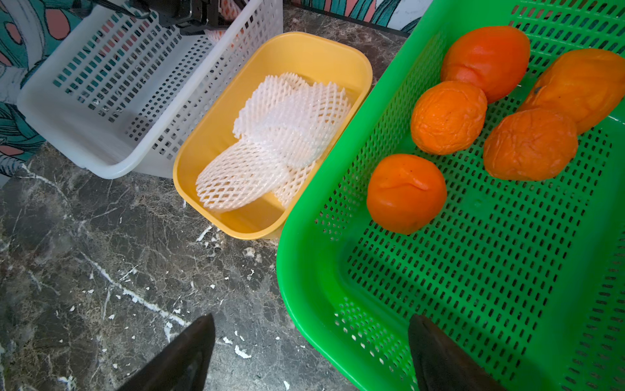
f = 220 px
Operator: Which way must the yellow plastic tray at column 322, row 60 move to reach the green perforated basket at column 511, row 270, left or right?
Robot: Right.
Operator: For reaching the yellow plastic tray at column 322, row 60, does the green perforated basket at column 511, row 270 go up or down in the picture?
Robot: Up.
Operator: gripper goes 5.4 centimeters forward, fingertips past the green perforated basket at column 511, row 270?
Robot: No.
